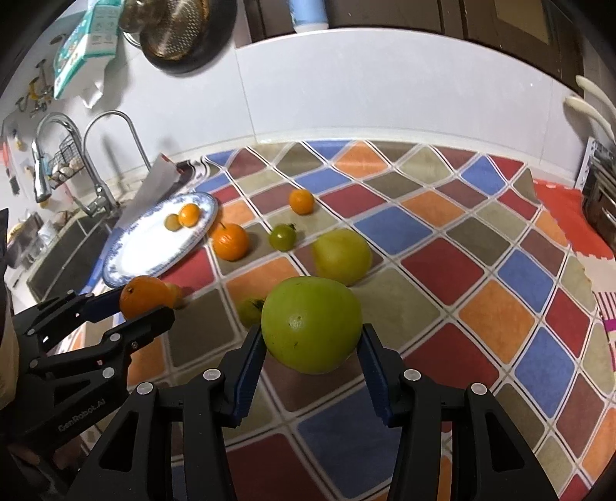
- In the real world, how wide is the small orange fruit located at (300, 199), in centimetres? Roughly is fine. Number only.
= 3
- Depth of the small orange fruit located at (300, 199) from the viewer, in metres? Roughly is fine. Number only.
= 0.28
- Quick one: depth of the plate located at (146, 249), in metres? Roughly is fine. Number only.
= 0.30
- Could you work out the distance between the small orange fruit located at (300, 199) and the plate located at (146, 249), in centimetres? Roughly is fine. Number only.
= 24
